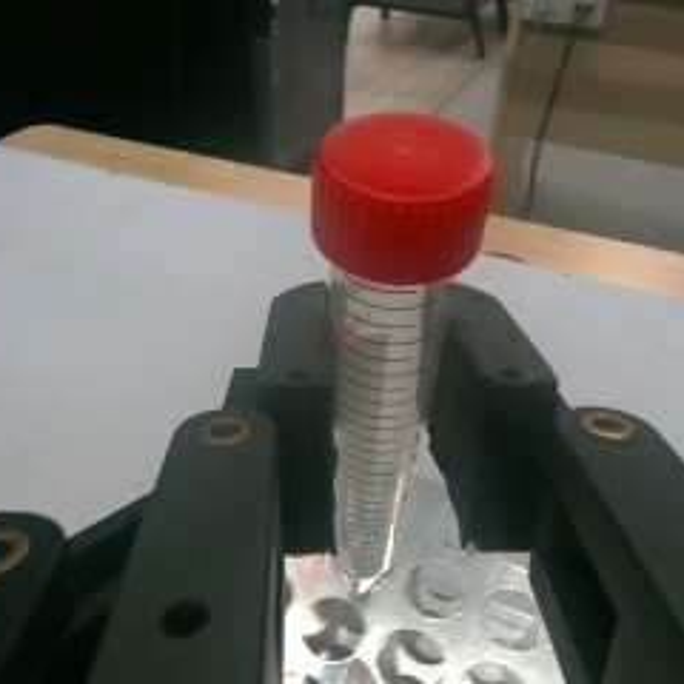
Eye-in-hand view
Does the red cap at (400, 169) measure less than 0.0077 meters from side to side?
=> no
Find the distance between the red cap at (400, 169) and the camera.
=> 6 centimeters
